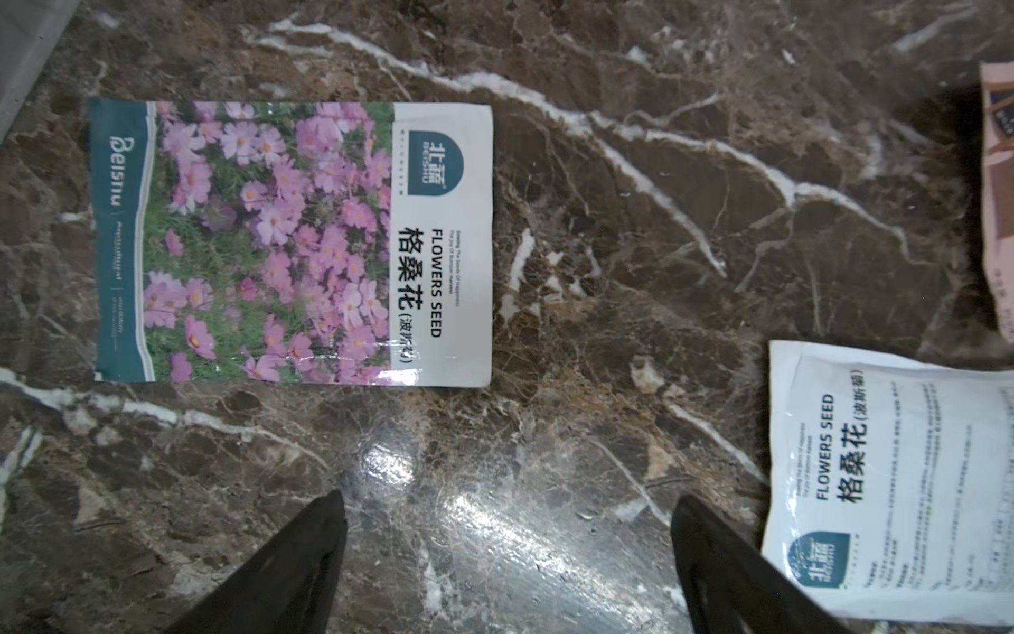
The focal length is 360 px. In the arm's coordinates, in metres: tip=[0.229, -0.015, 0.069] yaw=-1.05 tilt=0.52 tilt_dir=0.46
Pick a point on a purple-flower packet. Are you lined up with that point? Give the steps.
Purple-flower packet: pixel (291, 242)
Where the gripper would land: (497, 447)
Error right in the image ≈ -0.091 m
Error up in the image ≈ 0.084 m
Image right, in the arm's axes = (cos(yaw), sin(yaw)) = (cos(-1.05), sin(-1.05)) = (0.498, -0.867)
Image up, in the arm's axes = (-sin(yaw), cos(yaw)) = (0.867, 0.498)
Move = error right × image right + error up × image up = -0.091 × (0.498, -0.867) + 0.084 × (0.867, 0.498) = (0.028, 0.121) m
Goal = tip + move = (0.229, -0.015) + (0.028, 0.121) = (0.257, 0.106) m
Distance to move = √(0.028² + 0.121²) = 0.124 m
Lined up (within 0.02 m)? 0.124 ≥ 0.02, so no
